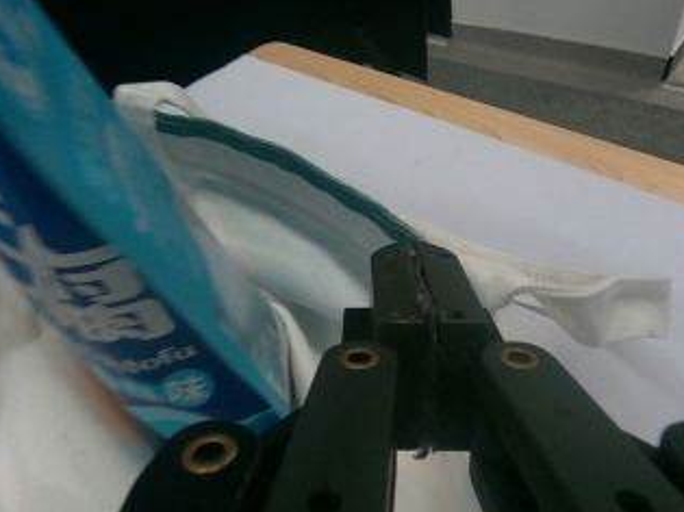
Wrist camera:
the surface at 233,68 distance from viewpoint: 50.8 centimeters
the surface at 567,215 distance from viewpoint: 28.9 centimeters
the surface at 524,172 distance from viewpoint: 32.1 centimeters
the surface at 441,144 distance from viewpoint: 35.8 centimeters
